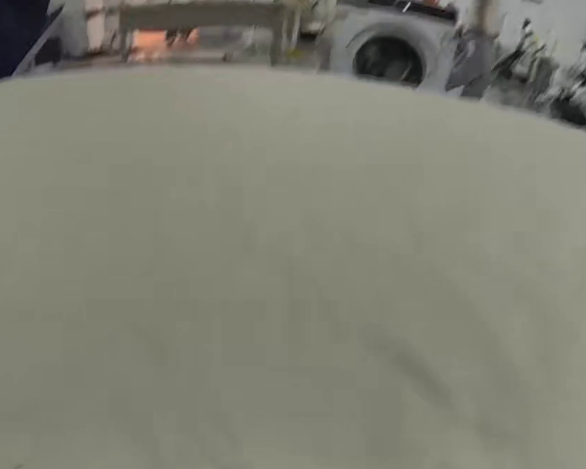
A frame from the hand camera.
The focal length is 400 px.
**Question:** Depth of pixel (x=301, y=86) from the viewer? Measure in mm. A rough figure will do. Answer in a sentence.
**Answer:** The z-distance from the camera to pixel (x=301, y=86) is 663mm.

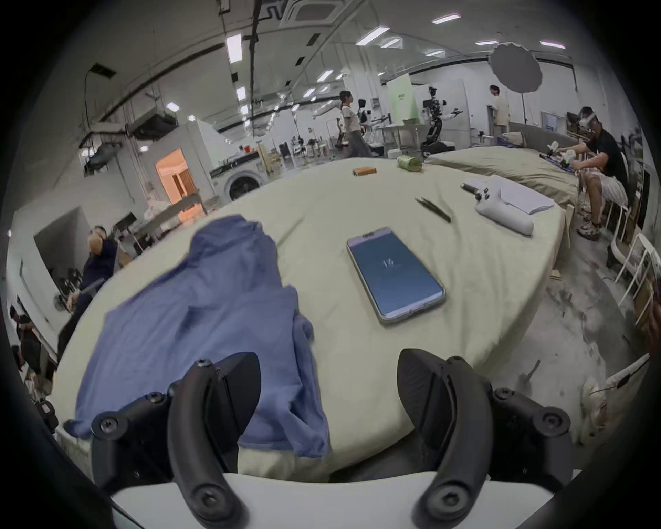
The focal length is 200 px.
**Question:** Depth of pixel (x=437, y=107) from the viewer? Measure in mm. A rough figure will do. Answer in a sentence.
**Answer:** The z-distance from the camera to pixel (x=437, y=107) is 2643mm.

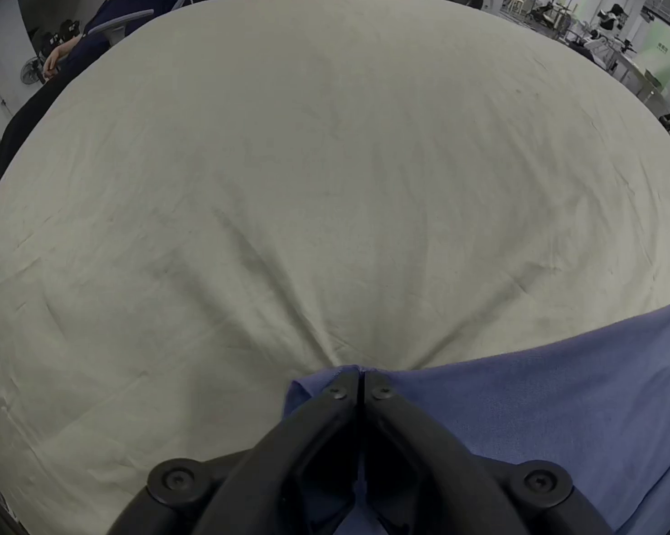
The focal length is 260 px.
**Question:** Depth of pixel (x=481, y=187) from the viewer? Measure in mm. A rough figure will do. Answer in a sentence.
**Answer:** The z-distance from the camera to pixel (x=481, y=187) is 126mm.

